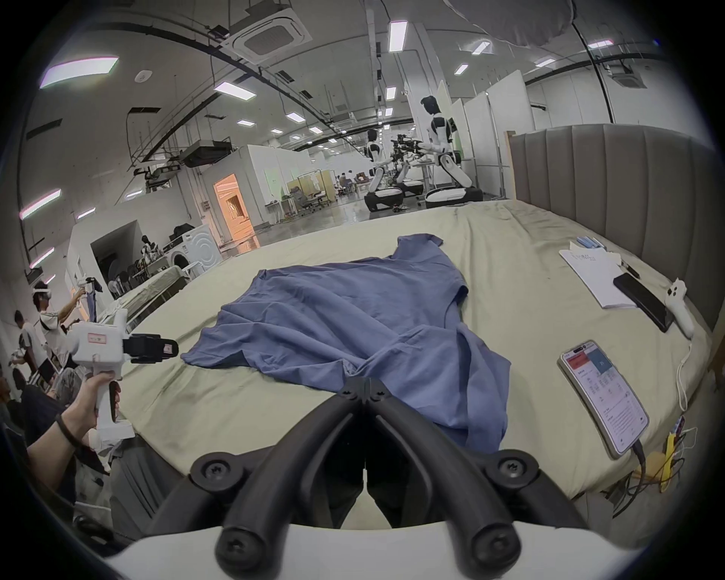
**Question:** What distance separates pixel (324, 174) from the camera, in inches?
**Answer:** 274.9 inches

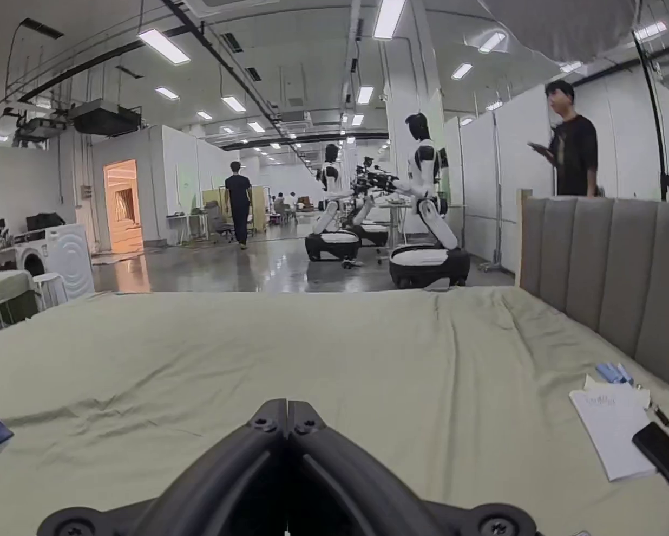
**Question:** What distance separates pixel (260, 395) from the camera, in inches?
**Answer:** 19.9 inches

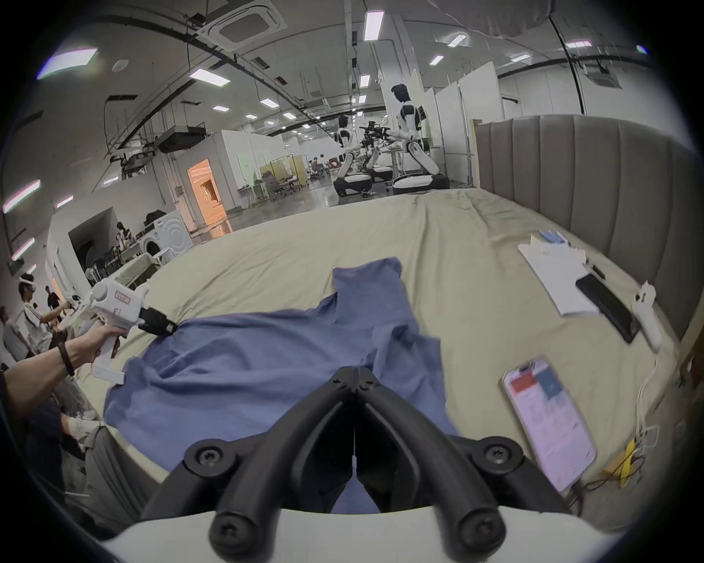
**Question:** What distance separates pixel (332, 232) from the camera, in inches?
**Answer:** 26.5 inches

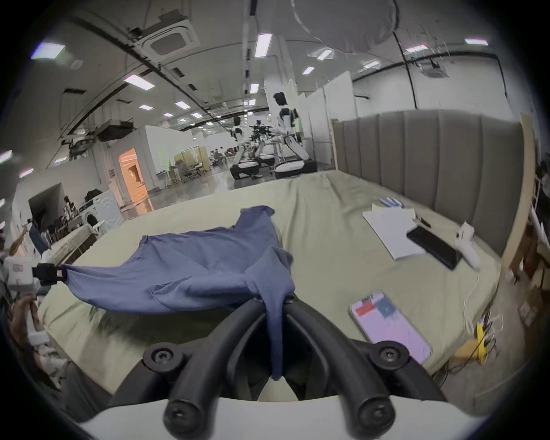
**Question:** What distance separates pixel (398, 217) from the camera, in inches?
**Answer:** 15.7 inches

